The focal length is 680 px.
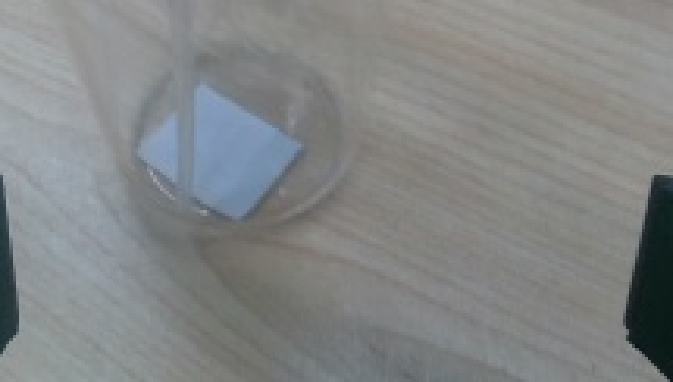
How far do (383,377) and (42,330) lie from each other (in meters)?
0.069

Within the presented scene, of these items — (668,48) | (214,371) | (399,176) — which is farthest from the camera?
(668,48)

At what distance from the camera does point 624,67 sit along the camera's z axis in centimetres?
17.7

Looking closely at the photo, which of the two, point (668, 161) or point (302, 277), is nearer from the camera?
point (302, 277)

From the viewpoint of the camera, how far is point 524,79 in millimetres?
173

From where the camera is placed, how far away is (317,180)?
0.509 ft

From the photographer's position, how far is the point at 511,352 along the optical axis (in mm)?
141

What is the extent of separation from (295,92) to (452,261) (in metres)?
0.055

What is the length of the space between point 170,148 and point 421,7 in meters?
0.077

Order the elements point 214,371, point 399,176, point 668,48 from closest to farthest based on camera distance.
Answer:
1. point 214,371
2. point 399,176
3. point 668,48

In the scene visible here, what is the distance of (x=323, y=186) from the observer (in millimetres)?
155

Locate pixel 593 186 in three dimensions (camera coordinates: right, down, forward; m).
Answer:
(0.057, -0.001, 0.160)

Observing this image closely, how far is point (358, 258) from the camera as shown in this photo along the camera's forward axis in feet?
0.484

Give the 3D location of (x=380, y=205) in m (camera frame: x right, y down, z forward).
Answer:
(0.009, 0.003, 0.154)

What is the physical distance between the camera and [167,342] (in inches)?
5.33

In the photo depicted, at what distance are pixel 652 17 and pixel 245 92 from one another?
0.357 ft

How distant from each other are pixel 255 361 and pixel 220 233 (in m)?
0.029

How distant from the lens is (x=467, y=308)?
5.68 inches

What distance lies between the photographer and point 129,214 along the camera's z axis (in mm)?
148

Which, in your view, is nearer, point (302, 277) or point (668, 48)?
point (302, 277)

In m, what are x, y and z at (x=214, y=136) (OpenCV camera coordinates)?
(-0.029, -0.013, 0.159)

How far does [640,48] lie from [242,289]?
11.8cm
